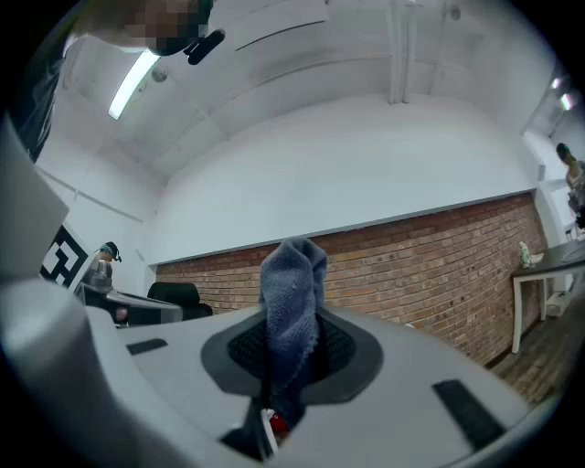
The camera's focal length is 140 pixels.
From where the picture was taken, the blue-grey cloth at (293, 301) is about 8.5 centimeters away.
The depth gap between the point at (220, 323) and the farther point at (353, 197) is 80.6 centimeters.
From the camera, the point at (352, 113) is more distant than the point at (407, 145) by 27.4 centimeters.
Between the point at (369, 291) and the point at (238, 225), the more distant from the lens is the point at (238, 225).
The point at (238, 225) lies at a distance from the blue-grey cloth at (293, 301) of about 112.4 centimeters.
As far as I can tell, the point at (376, 187) is 84.3 centimeters from the camera.
